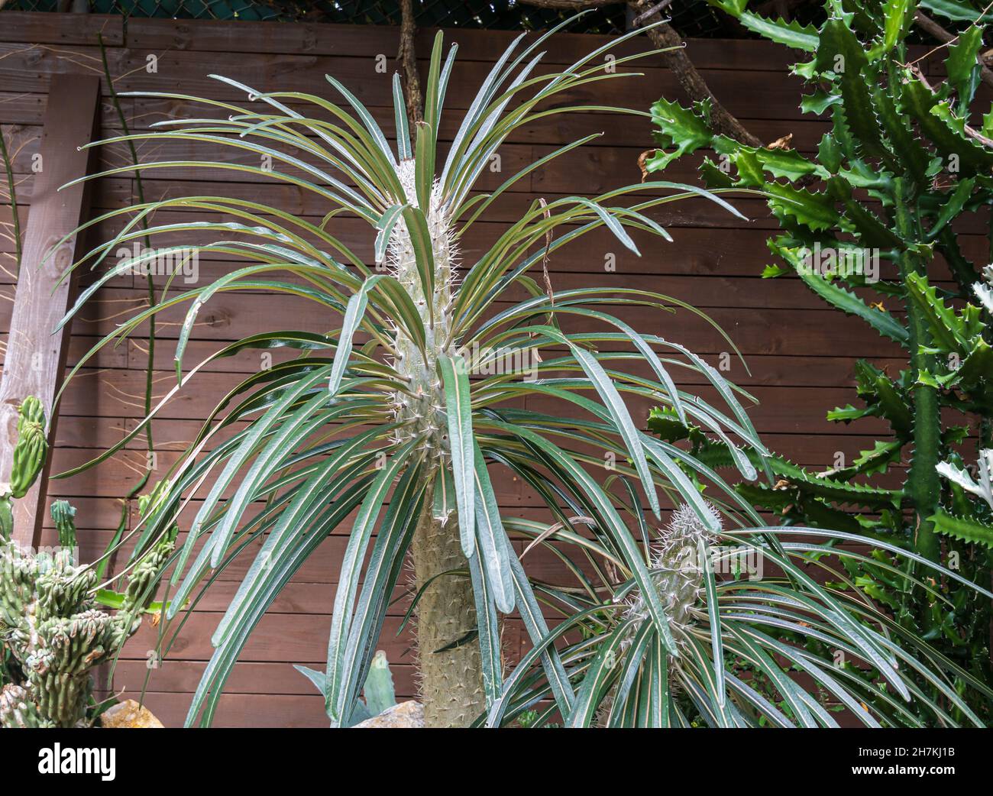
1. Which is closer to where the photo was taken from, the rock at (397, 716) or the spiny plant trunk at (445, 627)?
the spiny plant trunk
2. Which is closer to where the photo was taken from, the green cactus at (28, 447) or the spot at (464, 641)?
the spot at (464, 641)
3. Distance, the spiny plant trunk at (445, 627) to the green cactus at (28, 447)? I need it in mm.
831 mm
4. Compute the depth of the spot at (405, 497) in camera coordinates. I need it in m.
1.128 m
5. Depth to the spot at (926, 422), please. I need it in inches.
55.4 in
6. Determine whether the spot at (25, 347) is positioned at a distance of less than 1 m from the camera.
no
